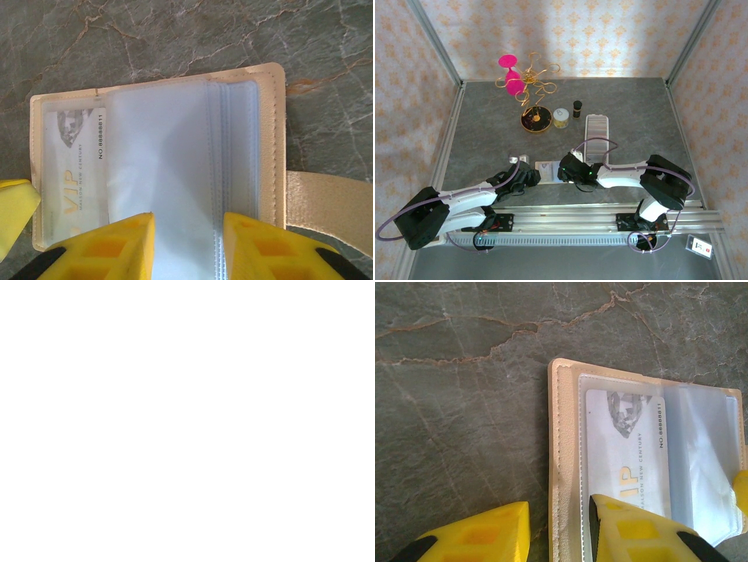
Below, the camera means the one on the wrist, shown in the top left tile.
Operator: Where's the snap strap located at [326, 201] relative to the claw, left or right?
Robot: right
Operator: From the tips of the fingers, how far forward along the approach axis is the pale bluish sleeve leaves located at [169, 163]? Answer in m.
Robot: 0.019 meters
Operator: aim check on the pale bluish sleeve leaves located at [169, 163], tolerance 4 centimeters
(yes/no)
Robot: yes
